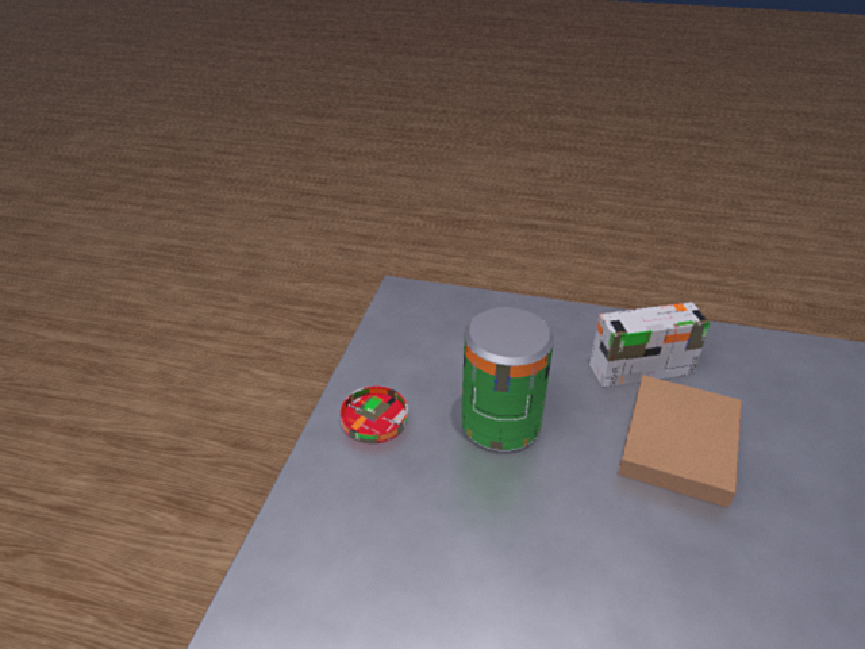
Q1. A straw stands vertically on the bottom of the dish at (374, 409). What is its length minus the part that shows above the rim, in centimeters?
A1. 0.9 centimeters.

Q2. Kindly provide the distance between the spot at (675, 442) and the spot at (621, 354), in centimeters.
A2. 9.8 centimeters.

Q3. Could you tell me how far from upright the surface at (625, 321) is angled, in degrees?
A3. 90°.

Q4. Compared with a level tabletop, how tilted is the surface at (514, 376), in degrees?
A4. 90°.

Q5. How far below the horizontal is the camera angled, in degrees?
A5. 38°.

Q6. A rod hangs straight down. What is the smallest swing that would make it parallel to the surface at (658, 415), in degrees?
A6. 90°.

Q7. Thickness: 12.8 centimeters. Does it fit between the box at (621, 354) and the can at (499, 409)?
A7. No.

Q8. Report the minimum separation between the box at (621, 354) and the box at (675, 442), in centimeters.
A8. 1.0 centimeters.

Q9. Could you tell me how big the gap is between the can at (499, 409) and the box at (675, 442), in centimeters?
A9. 7.4 centimeters.

